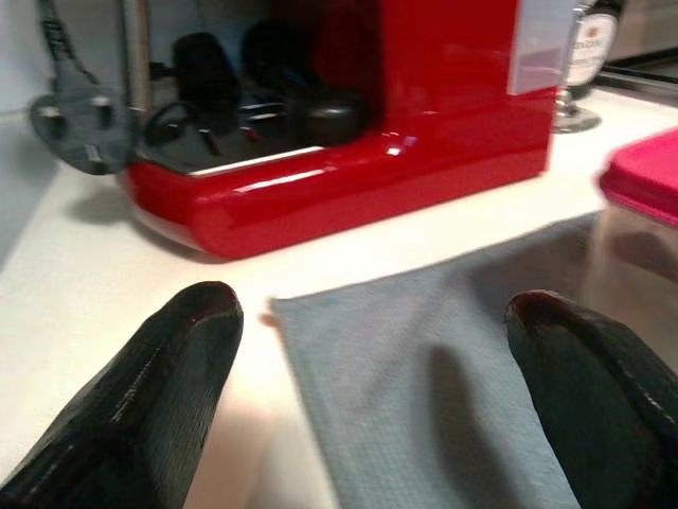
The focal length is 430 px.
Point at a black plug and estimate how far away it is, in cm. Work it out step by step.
Location: (79, 121)
Endpoints: (30, 121), (92, 74)
Span in pixels = sqrt((92 - 30)^2 + (121 - 74)^2) = 78 px
Physical span ≈ 3.5 cm
Distance = focal length * physical span / span in pixels = 430 * 3.5 / 78 = 19.3 cm
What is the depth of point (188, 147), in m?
0.233
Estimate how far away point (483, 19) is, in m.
0.195
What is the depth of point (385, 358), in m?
0.142
